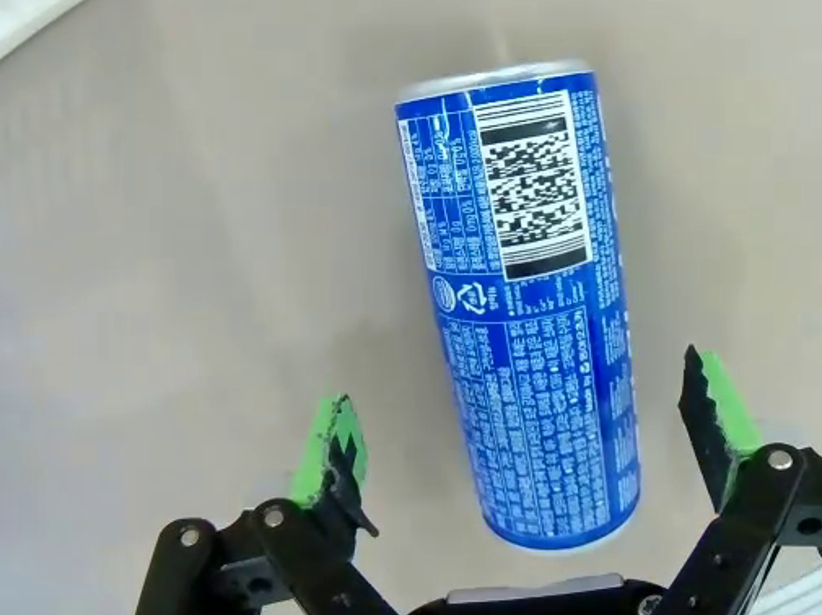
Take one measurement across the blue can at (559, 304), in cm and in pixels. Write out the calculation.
Physical span ~ 4.9 cm
Edges: (438, 327), (625, 293)
Apparent span = sqrt((625 - 438)**2 + (327 - 293)**2) = 190 px
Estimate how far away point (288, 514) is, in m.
0.094
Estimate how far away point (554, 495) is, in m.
0.147
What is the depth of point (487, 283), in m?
0.135
